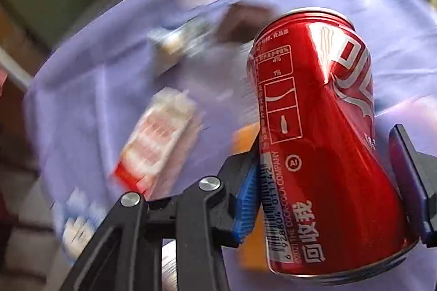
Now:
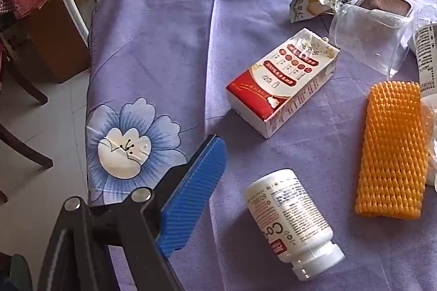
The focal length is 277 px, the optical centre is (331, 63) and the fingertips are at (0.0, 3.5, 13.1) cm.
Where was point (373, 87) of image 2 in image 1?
[238, 132]
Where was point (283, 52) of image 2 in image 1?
[146, 124]
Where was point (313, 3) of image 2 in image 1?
[167, 51]
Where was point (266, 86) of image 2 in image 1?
[139, 167]
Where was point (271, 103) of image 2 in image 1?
[147, 181]
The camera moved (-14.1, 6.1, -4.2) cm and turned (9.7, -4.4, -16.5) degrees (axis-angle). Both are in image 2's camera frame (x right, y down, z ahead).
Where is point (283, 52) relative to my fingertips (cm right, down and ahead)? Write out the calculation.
In image 1: (146, 124)
Lens distortion: too large to triangulate
Estimated depth: about 28.0 cm
Right of the camera = (x - centre x) * depth / focal length = (283 - 331) * 28.0 / 277 = -4.9 cm
Down from the camera = (y - centre y) * depth / focal length = (52 - 63) * 28.0 / 277 = -1.1 cm
Offset = (right, down, depth) - fingertips = (-4.9, -1.1, 28.0) - (0.0, 3.5, 13.1) = (-4.9, -4.6, 14.9) cm
Is that point where the fingertips would close? no
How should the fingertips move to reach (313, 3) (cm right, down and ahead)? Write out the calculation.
In image 1: (167, 51)
Lens distortion: too large to triangulate
Estimated depth: about 34.4 cm
Right of the camera: about -2.2 cm
Down from the camera: about -7.7 cm
Offset = (right, down, depth) - fingertips = (-2.2, -7.7, 34.4) - (0.0, 3.5, 13.1) = (-2.2, -11.2, 21.3) cm
Is that point where the fingertips would close? no
